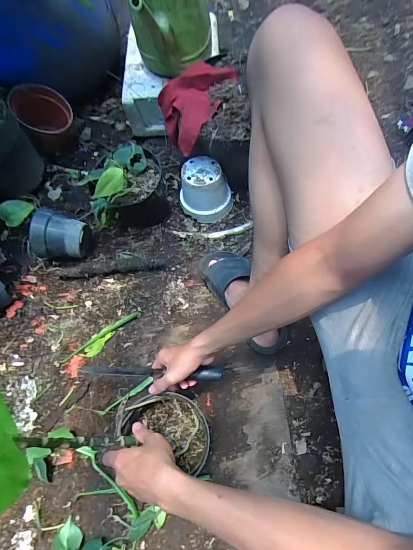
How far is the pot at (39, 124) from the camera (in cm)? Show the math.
Opposite edges: (21, 85), (67, 154)
Physical size across the view ~ 23.4 cm
Size in the image = sqrt((67 - 21)**2 + (154 - 85)**2) = 83 px
Focal length ~ 310 px
Depth = focal length * physical size / size in the image = 310 * 23.4 / 83 = 87.4 cm
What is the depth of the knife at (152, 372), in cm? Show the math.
Opposite edges: (83, 372), (224, 372)
Physical size across the view ~ 25.9 cm
Size in the image = 224 - 83 = 141 px
Depth = focal length * physical size / size in the image = 310 * 25.9 / 141 = 56.9 cm
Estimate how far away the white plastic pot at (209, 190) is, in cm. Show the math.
Opposite edges: (206, 156), (206, 224)
Physical size across the view ~ 17.3 cm
Size in the image = 224 - 156 = 68 px
Depth = focal length * physical size / size in the image = 310 * 17.3 / 68 = 78.9 cm
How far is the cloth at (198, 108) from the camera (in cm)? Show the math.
Opposite edges: (234, 67), (181, 152)
Physical size across the view ~ 23.5 cm
Size in the image = sqrt((234 - 181)**2 + (152 - 67)**2) = 100 px
Depth = focal length * physical size / size in the image = 310 * 23.5 / 100 = 72.8 cm
